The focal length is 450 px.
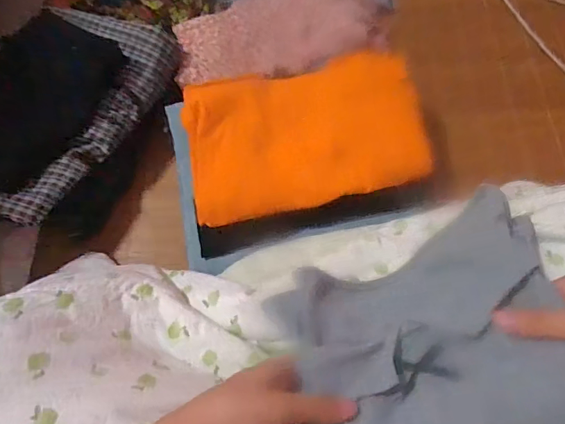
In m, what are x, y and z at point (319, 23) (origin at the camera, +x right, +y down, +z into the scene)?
(0.057, -0.285, 0.676)

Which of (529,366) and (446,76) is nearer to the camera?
(529,366)

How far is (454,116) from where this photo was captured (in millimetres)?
646

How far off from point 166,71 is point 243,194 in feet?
0.712

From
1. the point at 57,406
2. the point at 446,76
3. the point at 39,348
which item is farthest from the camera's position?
the point at 446,76

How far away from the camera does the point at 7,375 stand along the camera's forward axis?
1.126 feet

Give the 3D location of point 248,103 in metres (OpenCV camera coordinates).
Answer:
(-0.040, -0.131, 0.544)

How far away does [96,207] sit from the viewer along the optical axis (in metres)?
0.600

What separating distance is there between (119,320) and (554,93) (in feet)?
2.118

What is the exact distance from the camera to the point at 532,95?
638mm

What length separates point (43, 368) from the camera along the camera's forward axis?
0.357 meters

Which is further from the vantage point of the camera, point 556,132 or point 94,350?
point 556,132

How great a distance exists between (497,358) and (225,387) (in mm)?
198

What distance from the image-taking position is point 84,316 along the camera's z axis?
420 mm

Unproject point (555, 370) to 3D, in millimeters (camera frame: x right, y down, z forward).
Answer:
(181, 105, 287)

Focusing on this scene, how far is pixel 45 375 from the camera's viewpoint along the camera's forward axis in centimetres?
35.2

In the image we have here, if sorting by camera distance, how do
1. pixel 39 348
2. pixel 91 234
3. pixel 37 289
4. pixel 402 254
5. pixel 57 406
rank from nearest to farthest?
pixel 57 406, pixel 39 348, pixel 37 289, pixel 402 254, pixel 91 234

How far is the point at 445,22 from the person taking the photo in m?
0.707

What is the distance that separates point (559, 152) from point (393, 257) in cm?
32.4

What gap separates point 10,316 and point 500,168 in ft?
1.968

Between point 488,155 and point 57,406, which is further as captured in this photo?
point 488,155

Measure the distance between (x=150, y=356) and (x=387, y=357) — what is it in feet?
0.686

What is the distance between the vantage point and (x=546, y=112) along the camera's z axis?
623 millimetres
